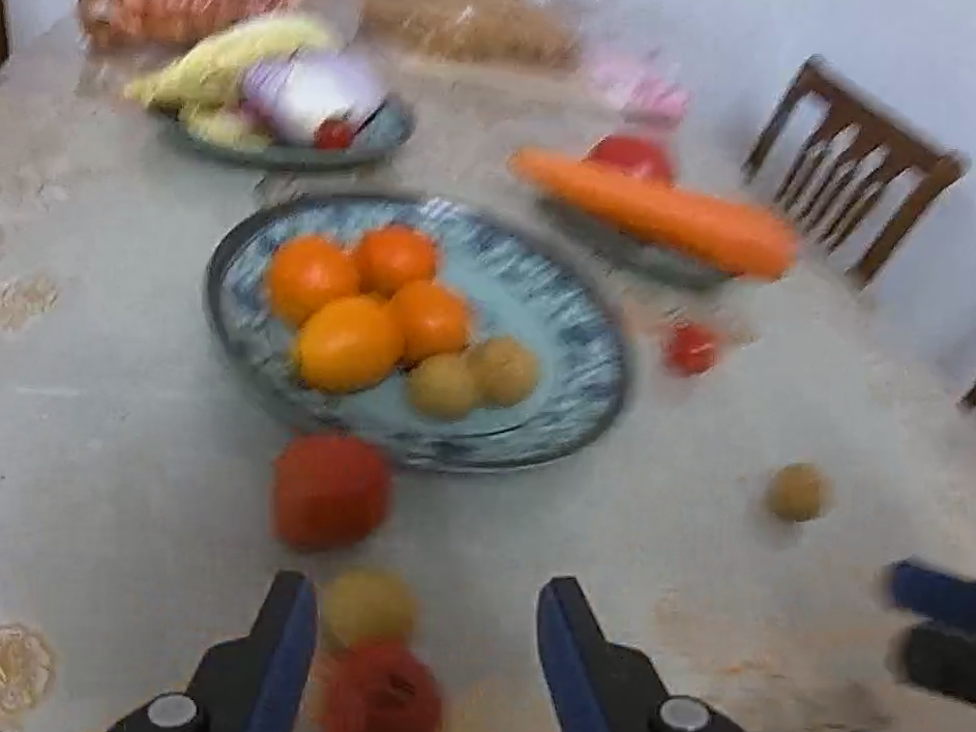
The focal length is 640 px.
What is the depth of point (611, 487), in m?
0.230
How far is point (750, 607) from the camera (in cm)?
20.6
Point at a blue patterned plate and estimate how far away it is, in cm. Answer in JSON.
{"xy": [520, 288], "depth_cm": 29.5}
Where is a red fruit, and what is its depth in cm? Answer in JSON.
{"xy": [382, 708], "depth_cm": 12.7}
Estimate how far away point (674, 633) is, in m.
0.191
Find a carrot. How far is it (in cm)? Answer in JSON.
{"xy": [738, 236], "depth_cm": 33.1}
